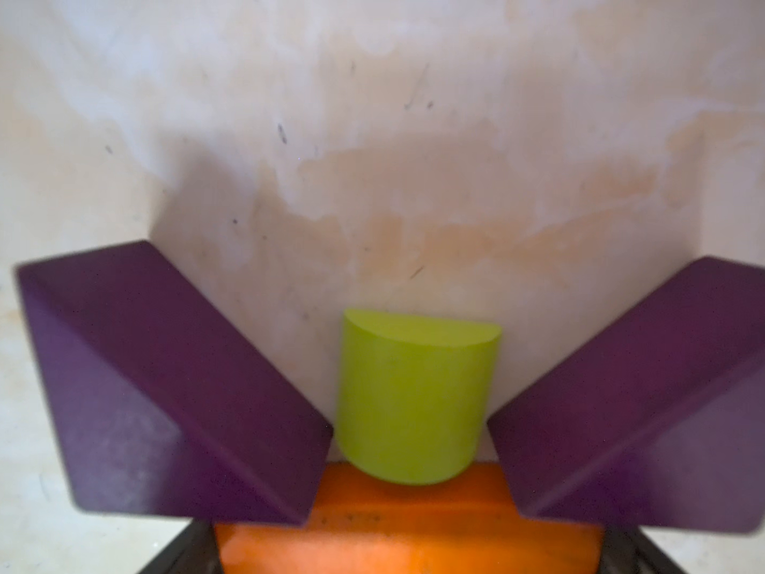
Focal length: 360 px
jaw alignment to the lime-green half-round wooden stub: 0.3 cm to the right; 4.4 cm up
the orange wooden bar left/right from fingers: 0.3 cm to the right
